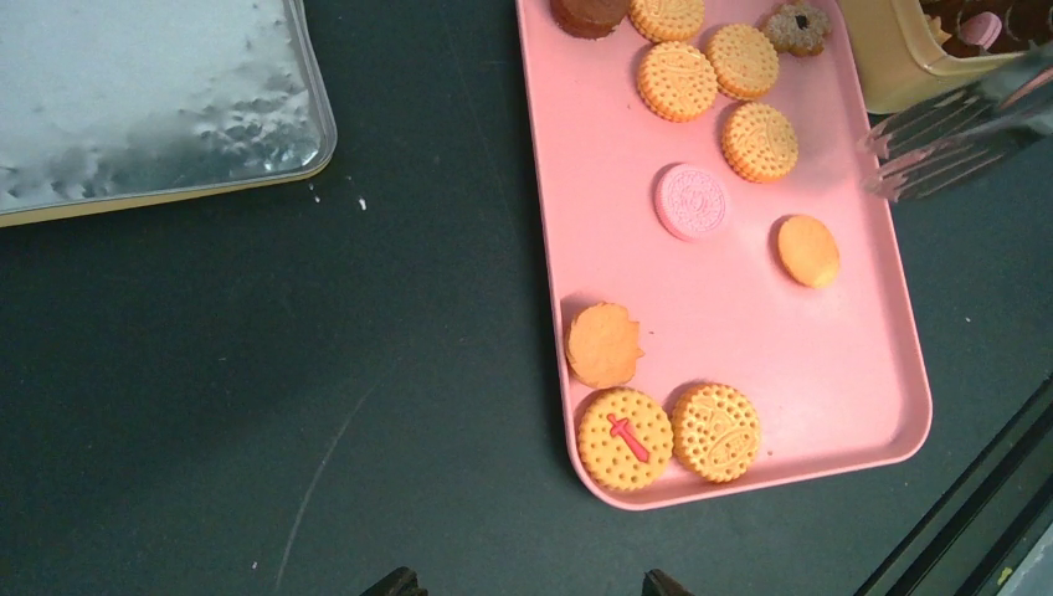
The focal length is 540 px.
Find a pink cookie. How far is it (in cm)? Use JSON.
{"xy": [689, 195], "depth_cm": 29.7}
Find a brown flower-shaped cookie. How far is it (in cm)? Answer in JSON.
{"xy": [795, 30], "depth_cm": 33.4}
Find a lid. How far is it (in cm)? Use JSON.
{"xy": [165, 99], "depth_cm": 23.8}
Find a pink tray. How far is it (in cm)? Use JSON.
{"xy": [817, 350], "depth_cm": 30.5}
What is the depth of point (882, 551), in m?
0.294
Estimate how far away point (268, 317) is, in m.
0.238
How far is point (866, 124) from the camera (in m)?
0.335
